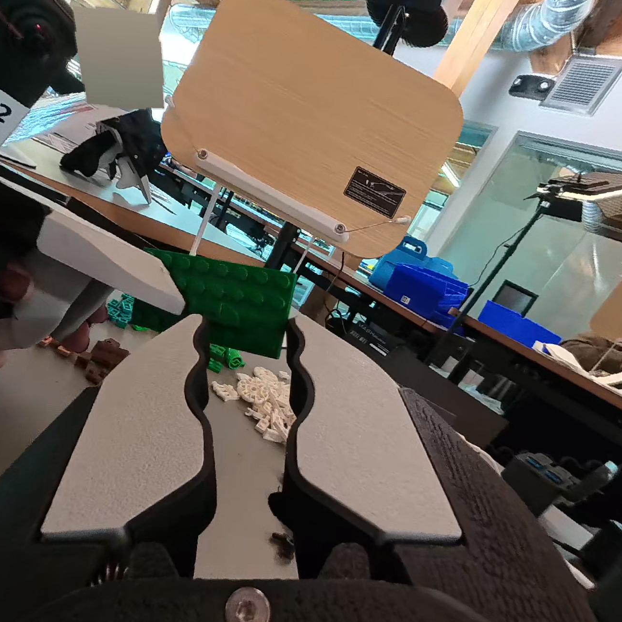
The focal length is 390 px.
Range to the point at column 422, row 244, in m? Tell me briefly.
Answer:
Approximately 2.20 m.
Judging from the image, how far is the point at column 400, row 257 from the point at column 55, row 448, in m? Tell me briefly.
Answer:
Estimated: 2.26 m.
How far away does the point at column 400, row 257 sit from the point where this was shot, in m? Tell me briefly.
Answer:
Maybe 2.25 m.
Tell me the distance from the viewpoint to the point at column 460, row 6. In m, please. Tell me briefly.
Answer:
Its depth is about 3.33 m.
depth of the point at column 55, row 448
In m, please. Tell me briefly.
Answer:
It's roughly 0.07 m from the lens.
